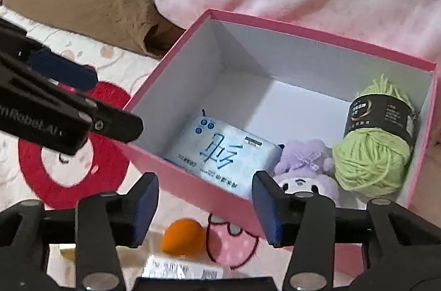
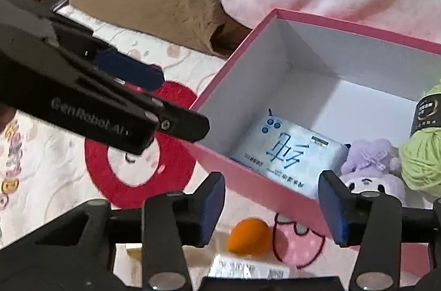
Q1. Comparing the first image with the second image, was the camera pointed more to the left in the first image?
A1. no

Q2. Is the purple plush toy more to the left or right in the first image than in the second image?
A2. left

